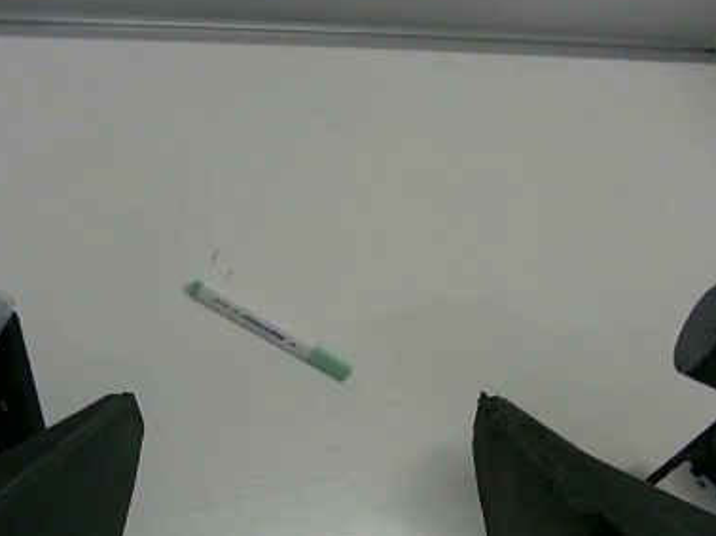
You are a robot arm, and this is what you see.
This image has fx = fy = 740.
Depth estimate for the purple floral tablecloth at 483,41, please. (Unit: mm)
not in the image
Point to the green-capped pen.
269,330
